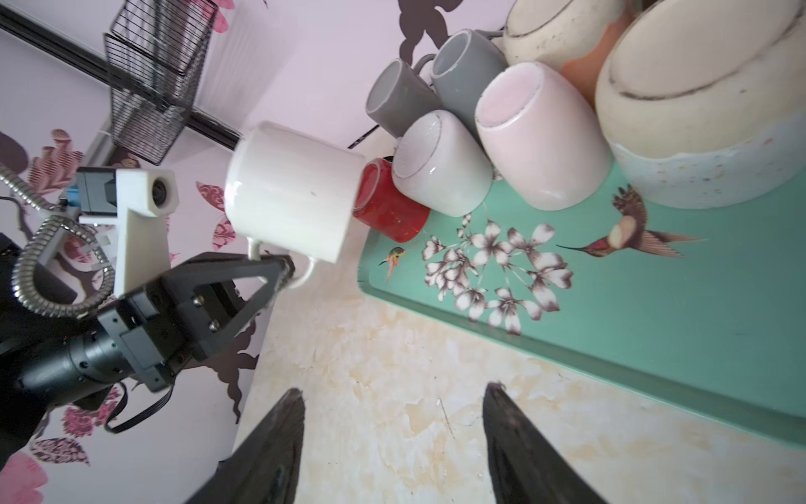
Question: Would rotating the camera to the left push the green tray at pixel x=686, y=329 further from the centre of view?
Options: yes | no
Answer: yes

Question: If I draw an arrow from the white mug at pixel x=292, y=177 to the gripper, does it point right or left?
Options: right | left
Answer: right

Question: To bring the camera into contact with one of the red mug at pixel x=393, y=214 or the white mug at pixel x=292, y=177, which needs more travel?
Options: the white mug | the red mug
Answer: the red mug

